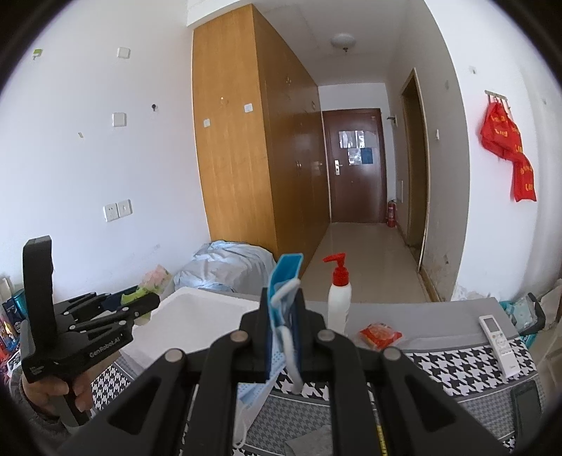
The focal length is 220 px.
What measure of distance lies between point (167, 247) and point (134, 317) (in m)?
1.270

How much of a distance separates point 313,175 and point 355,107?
1747mm

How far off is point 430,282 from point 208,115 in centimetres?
225.2

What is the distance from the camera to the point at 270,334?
8.4cm

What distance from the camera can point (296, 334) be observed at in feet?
0.276

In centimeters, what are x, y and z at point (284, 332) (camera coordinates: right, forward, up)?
(0.1, 8.8, -4.1)

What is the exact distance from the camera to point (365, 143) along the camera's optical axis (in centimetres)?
318.5

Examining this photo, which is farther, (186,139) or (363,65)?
(363,65)

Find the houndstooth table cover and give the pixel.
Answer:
(453, 365)

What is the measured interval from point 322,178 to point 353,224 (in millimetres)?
1049

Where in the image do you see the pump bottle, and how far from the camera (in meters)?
(339,298), 0.333 meters

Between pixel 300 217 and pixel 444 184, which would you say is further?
pixel 300 217

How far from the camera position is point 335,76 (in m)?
2.638

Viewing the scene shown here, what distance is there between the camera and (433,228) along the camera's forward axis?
1.522 m

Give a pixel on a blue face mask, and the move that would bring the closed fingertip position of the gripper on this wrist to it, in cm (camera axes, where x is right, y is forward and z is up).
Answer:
(281,309), offset (-0.1, -3.2, 0.4)

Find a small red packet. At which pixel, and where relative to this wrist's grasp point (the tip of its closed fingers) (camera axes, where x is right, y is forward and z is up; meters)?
(381, 335), offset (0.197, 0.231, -0.154)

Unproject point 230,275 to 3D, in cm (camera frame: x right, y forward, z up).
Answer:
(-30.1, 123.8, -21.4)

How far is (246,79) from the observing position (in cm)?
116.2

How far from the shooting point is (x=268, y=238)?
5.019 ft

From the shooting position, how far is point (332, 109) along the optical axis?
3.160 meters

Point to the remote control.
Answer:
(499, 346)
